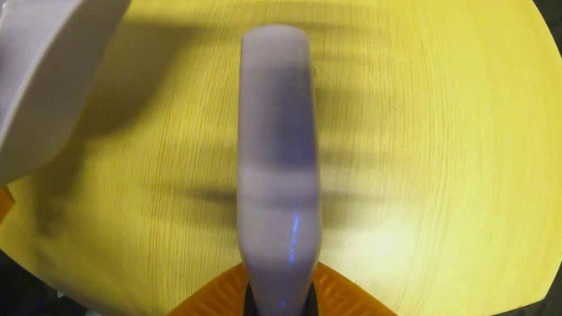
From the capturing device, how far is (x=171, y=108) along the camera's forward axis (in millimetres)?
180

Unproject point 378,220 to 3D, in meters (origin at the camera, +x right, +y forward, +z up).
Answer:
(0.062, 0.157, -0.045)

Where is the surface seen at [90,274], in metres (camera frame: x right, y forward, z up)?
(-0.167, 0.169, -0.116)

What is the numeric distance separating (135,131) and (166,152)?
3.6 centimetres

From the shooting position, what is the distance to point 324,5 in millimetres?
174

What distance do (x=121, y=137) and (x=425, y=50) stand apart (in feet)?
0.803

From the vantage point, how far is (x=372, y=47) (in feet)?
0.553

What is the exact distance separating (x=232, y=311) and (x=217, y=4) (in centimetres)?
23.8

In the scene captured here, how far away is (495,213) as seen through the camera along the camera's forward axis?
149 mm

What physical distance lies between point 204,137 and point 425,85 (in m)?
0.160

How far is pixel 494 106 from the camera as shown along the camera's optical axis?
0.156m

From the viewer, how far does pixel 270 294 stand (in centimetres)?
9.3

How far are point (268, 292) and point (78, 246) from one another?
0.635ft

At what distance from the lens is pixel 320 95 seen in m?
0.167

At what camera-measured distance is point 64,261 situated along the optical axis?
173mm

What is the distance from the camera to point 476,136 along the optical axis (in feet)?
0.515

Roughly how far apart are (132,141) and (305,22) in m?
0.164

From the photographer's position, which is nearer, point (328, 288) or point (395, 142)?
point (328, 288)

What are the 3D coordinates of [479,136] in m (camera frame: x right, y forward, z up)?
(0.146, 0.157, 0.019)

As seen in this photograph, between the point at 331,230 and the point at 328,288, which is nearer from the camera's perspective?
the point at 328,288
